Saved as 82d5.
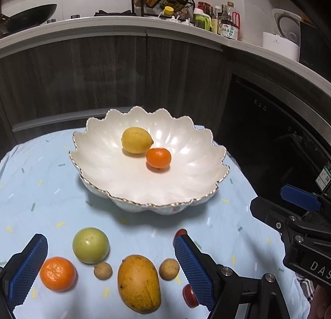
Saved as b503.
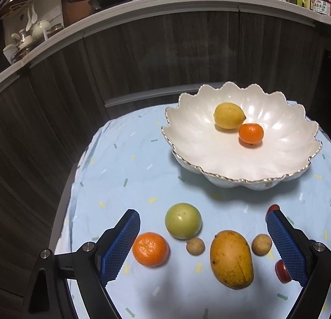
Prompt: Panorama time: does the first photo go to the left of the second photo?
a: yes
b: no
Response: b

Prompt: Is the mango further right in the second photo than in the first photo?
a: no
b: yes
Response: b

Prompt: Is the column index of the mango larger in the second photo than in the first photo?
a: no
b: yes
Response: b

